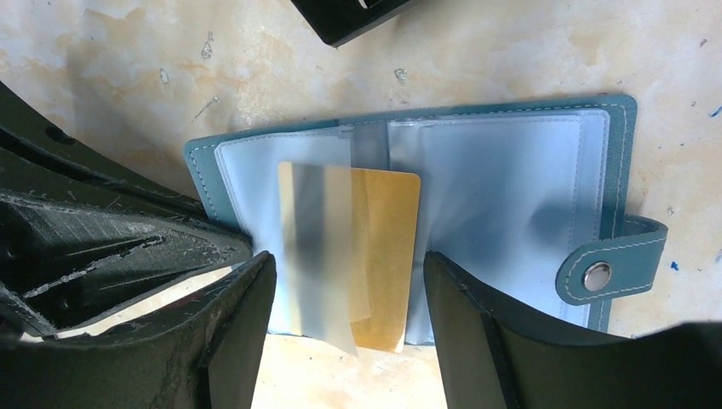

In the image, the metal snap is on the right.
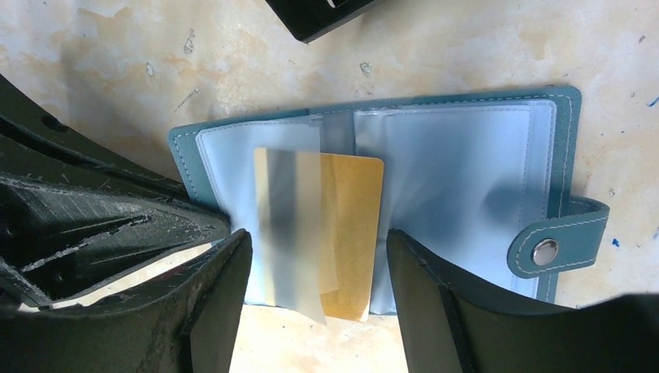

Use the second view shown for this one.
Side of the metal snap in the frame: right.
